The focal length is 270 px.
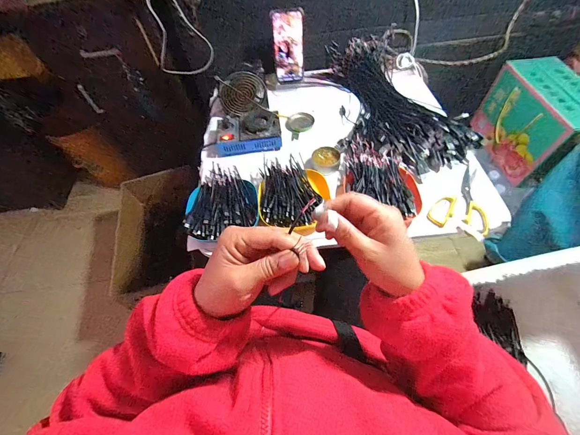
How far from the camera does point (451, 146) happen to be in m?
0.542

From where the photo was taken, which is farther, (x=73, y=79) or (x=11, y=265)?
(x=11, y=265)

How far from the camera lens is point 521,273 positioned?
1.556ft

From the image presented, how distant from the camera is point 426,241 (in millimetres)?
1077

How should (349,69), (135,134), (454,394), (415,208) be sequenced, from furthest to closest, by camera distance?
(135,134)
(349,69)
(415,208)
(454,394)

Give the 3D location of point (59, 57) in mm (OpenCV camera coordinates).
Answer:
(-634, -439, 740)

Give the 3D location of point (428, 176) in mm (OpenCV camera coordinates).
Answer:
(290, -87, 565)

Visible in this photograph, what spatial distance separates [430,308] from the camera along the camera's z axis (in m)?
0.254

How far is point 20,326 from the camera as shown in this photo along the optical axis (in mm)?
1160

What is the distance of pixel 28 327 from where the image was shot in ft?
3.892

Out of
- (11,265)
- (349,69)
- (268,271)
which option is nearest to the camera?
(268,271)

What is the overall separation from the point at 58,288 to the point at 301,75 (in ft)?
4.620

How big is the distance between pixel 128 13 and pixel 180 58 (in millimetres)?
141

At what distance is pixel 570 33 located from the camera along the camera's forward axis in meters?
0.789

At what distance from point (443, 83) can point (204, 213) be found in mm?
875

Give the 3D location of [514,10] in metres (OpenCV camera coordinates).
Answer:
(0.595, -0.548, 0.713)

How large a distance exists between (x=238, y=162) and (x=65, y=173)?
115.6cm

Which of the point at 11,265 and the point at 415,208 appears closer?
the point at 415,208

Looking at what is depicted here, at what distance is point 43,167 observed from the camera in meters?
1.157

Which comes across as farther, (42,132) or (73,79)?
(42,132)

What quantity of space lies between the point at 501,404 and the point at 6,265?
1653 mm

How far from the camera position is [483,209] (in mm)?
504

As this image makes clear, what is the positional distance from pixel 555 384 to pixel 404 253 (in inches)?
24.16
